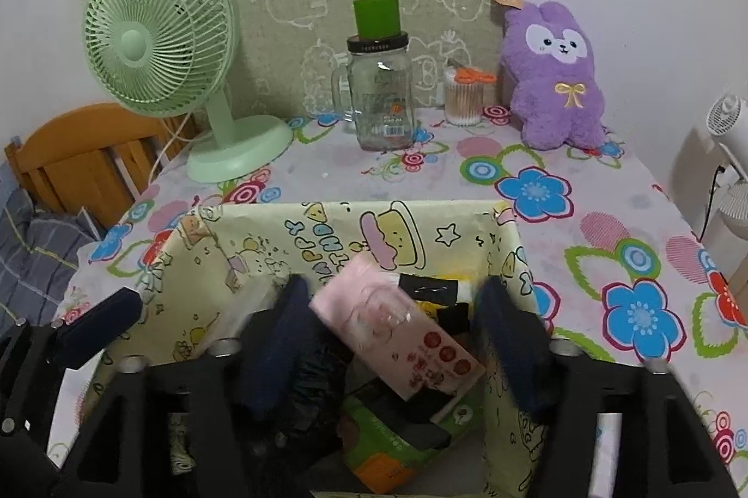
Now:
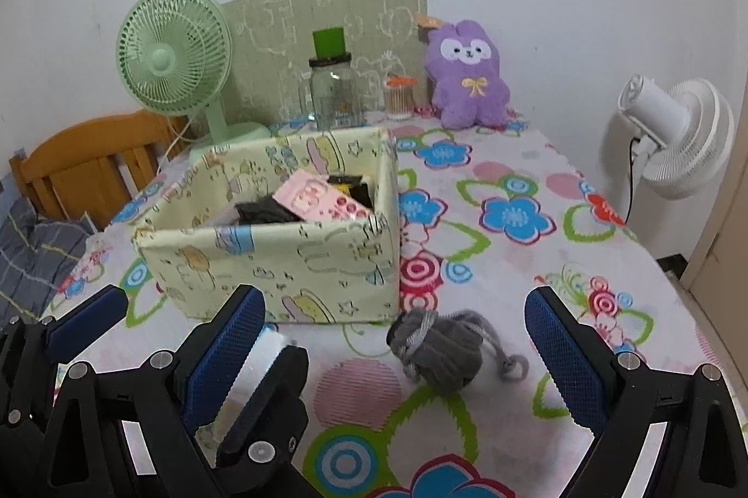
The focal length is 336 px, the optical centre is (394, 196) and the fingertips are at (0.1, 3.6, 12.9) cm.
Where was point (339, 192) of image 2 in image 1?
[428, 321]
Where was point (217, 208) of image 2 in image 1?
[213, 304]
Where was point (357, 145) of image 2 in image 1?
[453, 230]
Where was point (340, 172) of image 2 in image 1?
[417, 269]
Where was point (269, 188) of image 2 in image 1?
[294, 275]
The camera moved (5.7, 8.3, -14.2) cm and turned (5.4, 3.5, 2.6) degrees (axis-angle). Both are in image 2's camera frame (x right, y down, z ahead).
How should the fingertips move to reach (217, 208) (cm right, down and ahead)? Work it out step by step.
Match in image 1: (213, 304)
Lens distortion: too large to triangulate
Depth ~ 31.3 cm
Right of the camera ~ -18.3 cm
Down from the camera ~ 1.2 cm
From the fingertips = (right, down, depth) - fingertips = (-18.3, 1.2, 31.3) - (0.1, 3.6, 12.9) = (-18.4, -2.4, 18.4) cm
Between the fingers? no
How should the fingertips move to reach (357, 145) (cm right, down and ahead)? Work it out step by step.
Match in image 1: (453, 230)
Lens distortion: small
With the camera's turn undone = (453, 230) rotated by (-5.4, -3.5, -2.6) degrees = (435, 260)
Parallax in y = 260 - 145 = 115 px
Pixels from centre = 260 - 196 = 64 px
Depth = (focal length * move down - pixels from centre * move ahead) / parallax = (336 * 8.3 - 64 * (-14.2)) / 115 = (2788.8 - (-908.8)) / 115 = 3697.6 / 115 = 32.2 cm
Right of the camera = (x - centre x) * depth / focal length = (357 - 394) * 32.2 / 336 = -3.5 cm
Down from the camera = (y - centre y) * depth / focal length = (145 - 196) * 32.2 / 336 = -4.9 cm
From the fingertips = (right, down, depth) - fingertips = (-3.5, -4.9, 32.2) - (0.1, 3.6, 12.9) = (-3.6, -8.5, 19.3) cm
Between the fingers? no
